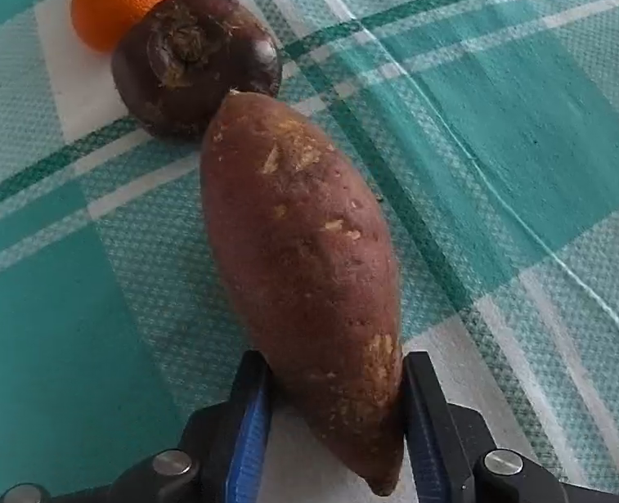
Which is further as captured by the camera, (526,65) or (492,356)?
(526,65)

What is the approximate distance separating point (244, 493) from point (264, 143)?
0.068m

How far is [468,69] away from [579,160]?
4.9 centimetres

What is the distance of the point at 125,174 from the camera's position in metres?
0.144

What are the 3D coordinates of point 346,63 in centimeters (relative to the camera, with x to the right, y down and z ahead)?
(1.2, -6.1, 15.6)

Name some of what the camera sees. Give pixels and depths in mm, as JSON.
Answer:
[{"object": "teal-and-white checked tablecloth", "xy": [502, 123], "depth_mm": 153}, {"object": "sweet potato", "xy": [302, 260], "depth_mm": 97}]

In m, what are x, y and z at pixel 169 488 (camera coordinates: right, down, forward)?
(-0.021, 0.036, 0.069)

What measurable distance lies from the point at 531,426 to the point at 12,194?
171mm

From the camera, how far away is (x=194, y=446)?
0.267 ft

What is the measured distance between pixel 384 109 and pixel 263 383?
9.2cm

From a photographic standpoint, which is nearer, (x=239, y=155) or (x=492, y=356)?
(x=239, y=155)

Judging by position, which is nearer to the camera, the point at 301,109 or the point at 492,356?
the point at 492,356

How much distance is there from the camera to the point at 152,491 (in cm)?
6.7

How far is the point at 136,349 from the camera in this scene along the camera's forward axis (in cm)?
12.9

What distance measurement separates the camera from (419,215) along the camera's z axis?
14.1 centimetres

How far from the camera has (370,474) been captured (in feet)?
0.333

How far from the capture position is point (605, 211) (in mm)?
144

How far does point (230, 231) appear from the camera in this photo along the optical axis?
4.09 inches
